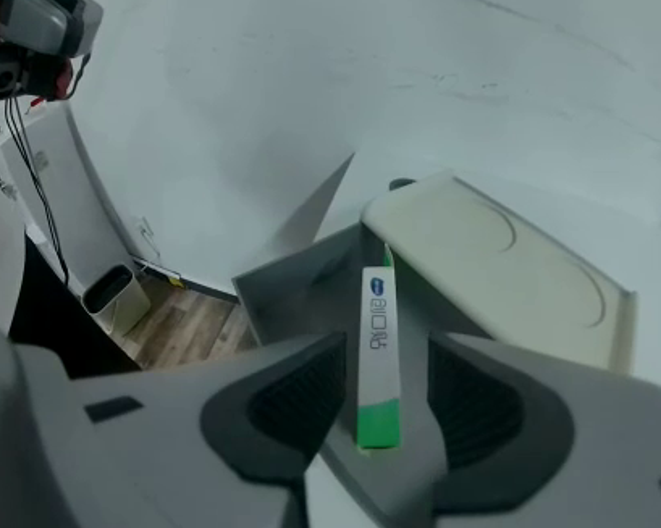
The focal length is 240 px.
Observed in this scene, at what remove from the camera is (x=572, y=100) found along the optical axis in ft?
0.76

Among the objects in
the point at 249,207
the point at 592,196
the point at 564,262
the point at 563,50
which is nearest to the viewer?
the point at 564,262

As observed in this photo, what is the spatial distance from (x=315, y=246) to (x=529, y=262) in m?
0.18

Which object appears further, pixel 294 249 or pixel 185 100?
pixel 294 249

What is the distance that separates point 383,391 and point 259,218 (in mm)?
615

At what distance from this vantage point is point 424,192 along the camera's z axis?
0.738 feet

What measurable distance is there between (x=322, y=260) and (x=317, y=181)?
35.5 cm

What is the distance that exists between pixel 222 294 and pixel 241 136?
29.17 inches

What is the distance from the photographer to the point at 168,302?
42.15 inches

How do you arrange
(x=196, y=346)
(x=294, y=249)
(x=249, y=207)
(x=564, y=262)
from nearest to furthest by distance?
(x=564, y=262), (x=249, y=207), (x=294, y=249), (x=196, y=346)

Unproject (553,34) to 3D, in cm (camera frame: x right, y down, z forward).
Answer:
(33.6, -35.2, 17.1)

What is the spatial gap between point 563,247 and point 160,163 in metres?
0.88

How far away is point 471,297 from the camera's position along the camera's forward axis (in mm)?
152

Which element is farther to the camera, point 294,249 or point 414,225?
point 294,249

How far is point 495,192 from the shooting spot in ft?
1.16

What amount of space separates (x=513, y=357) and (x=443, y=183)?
0.22m

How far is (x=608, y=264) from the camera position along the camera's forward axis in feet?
0.78

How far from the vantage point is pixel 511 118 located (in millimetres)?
302

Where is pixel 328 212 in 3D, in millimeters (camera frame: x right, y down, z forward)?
(-3, -68, 320)

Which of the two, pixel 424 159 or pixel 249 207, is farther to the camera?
pixel 249 207

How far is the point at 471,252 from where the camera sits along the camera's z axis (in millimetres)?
177

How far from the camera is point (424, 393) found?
17.2 centimetres

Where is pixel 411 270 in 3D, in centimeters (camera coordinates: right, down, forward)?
(6.1, 0.6, 17.9)
